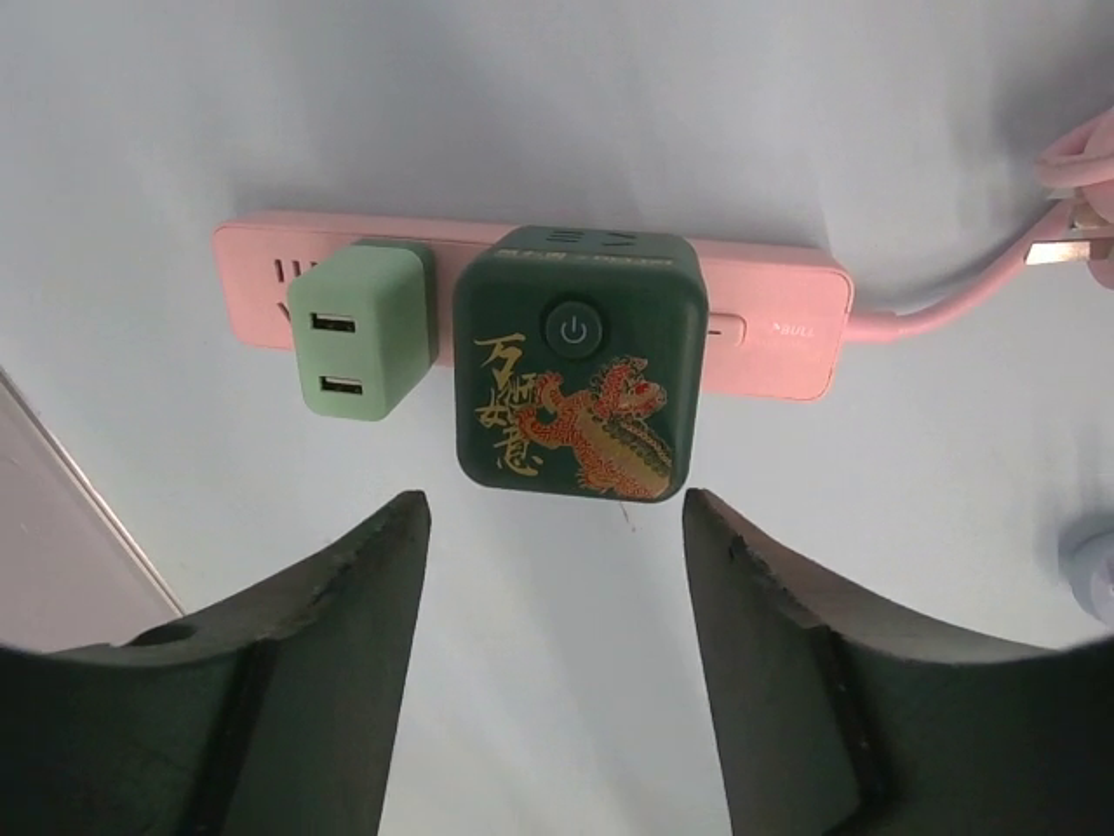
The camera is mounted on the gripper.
Which side of the pink power strip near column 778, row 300, left or right from the camera's view, can a gripper come in from sideways with no risk of bumping the light green adapter? Answer in JSON.
=> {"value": "right"}
Sweeping the light green adapter closer to the dark green cube-shaped plug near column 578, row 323: fingers go on which side of the light green adapter, right or left, in the camera view? Answer in JSON.
=> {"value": "left"}
Shove the pink power strip away from the dark green cube-shaped plug: does it go left or right in this picture? Answer in JSON.
=> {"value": "right"}
